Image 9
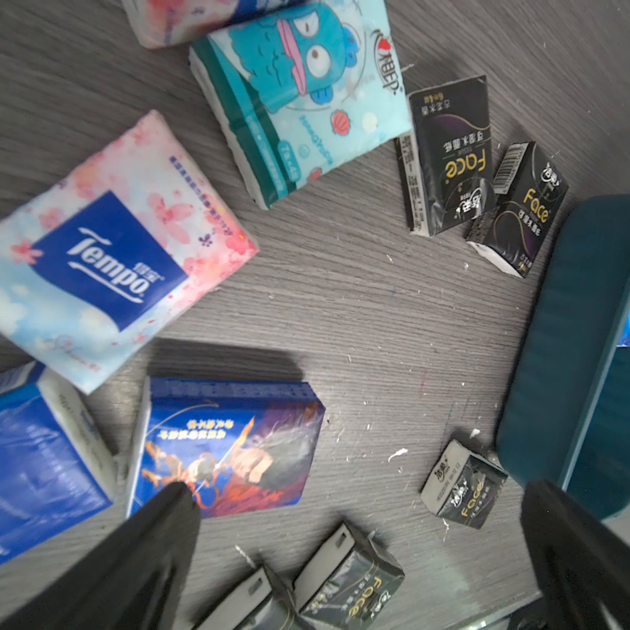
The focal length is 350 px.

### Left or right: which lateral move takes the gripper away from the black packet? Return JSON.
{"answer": "left"}

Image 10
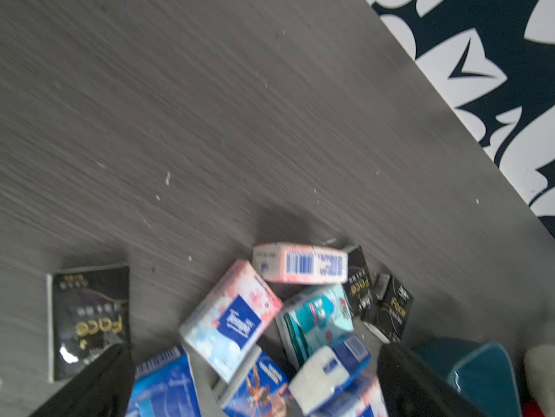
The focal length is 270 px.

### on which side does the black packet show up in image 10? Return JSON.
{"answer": "left"}

